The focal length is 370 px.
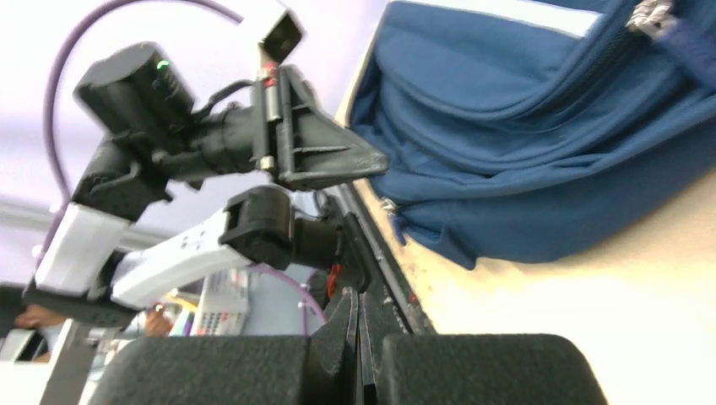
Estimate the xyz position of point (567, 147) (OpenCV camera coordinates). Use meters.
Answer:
(0.096, -0.028, 0.172)

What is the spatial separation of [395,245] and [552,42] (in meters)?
0.267

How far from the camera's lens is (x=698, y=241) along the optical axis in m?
0.175

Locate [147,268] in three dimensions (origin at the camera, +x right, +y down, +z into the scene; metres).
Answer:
(-0.275, 0.078, 0.459)

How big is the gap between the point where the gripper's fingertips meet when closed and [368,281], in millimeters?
280

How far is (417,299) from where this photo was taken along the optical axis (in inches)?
13.62

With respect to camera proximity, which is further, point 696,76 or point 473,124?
point 473,124

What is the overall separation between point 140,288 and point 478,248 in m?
0.433

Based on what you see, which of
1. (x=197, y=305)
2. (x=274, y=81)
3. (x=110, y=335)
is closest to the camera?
(x=274, y=81)

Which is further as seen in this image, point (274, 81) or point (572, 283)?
point (274, 81)

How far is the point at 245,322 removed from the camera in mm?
804

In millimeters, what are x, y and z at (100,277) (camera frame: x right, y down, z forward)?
(-354, 94, 485)

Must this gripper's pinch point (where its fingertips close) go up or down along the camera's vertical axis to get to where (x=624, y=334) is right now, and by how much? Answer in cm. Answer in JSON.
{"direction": "down", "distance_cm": 3.1}

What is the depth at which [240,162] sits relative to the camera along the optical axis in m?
0.322

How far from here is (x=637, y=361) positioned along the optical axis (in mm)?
32

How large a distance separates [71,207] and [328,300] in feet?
0.985

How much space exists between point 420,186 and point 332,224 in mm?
300

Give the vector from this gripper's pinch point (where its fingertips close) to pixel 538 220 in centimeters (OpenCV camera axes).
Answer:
(10.1, -2.8, 6.1)

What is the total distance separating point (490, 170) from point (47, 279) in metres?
0.501

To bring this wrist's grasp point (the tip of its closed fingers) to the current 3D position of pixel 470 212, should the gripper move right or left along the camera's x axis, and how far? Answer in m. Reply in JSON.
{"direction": "right", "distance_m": 0.071}

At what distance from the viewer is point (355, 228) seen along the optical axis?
490 mm

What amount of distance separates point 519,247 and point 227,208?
33.8 cm

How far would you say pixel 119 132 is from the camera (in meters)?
0.301

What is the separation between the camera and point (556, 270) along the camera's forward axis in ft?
0.766

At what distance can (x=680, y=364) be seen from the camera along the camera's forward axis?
6.66 inches

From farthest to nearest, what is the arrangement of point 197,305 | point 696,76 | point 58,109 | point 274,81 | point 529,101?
point 197,305 > point 58,109 > point 274,81 > point 529,101 > point 696,76

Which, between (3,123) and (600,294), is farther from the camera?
(3,123)
